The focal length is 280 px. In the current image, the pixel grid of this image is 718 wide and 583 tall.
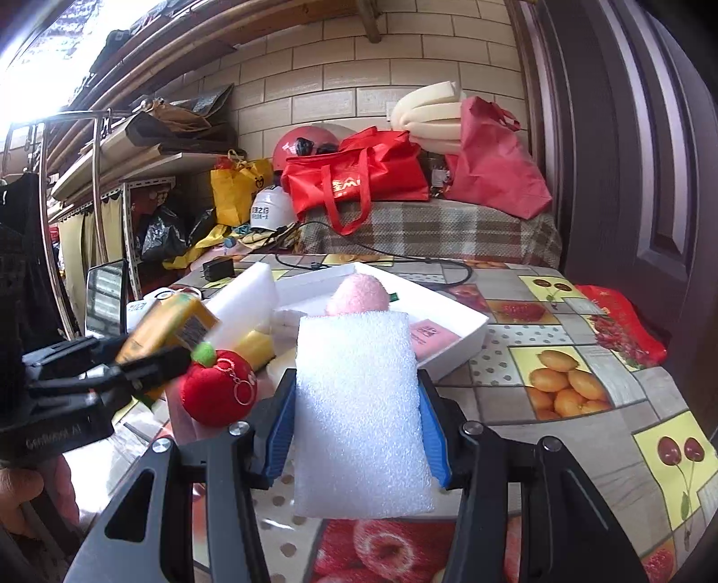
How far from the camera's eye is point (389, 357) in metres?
0.112

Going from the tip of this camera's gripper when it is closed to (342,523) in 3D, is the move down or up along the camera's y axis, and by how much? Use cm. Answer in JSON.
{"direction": "down", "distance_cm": 9.3}

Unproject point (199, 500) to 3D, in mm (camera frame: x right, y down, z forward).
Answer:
(-104, 130, 127)

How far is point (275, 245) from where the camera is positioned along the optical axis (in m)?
0.831

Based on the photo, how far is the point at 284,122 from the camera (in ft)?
3.087

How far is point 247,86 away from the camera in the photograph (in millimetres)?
885

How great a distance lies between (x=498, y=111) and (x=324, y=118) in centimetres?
65.4

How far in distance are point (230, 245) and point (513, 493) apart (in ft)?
3.037

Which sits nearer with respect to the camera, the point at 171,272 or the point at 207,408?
the point at 207,408

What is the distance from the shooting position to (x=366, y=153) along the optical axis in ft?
2.106

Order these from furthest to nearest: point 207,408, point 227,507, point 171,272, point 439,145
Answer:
point 171,272, point 439,145, point 207,408, point 227,507

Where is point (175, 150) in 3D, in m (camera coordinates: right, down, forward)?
(-0.577, -0.494, 0.644)

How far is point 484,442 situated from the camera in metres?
0.069

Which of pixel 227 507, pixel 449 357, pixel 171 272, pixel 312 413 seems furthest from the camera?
pixel 171 272

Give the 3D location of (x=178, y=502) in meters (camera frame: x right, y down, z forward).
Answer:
(-0.049, 0.054, 0.049)

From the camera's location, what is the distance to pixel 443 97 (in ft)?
1.871

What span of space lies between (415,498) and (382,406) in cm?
3.9

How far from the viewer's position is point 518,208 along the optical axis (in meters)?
0.560

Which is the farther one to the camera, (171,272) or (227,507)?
(171,272)

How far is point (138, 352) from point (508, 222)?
726 millimetres

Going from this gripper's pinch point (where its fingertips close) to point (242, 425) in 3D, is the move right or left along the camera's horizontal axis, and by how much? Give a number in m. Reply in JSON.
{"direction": "left", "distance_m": 0.038}

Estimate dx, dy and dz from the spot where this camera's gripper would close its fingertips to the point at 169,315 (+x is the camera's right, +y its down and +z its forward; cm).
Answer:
(-10.9, -3.0, 0.5)

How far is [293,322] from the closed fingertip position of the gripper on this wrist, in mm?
181

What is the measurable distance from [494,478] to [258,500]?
15.2 centimetres

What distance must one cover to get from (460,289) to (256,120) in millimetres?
1103

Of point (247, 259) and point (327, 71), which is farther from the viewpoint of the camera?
point (327, 71)

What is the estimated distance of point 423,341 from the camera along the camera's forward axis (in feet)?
0.827
